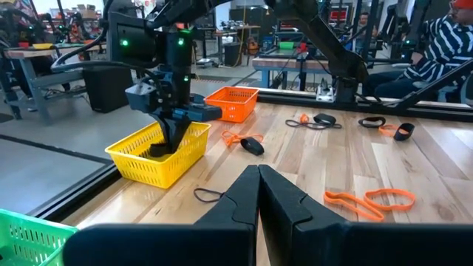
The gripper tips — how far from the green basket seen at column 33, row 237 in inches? 10.3 in
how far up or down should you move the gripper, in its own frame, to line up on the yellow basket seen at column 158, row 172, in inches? down 4.5 in
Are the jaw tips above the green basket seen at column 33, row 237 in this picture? yes
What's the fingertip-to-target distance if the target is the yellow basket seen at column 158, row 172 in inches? 10.6 in
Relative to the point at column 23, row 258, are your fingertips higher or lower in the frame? higher
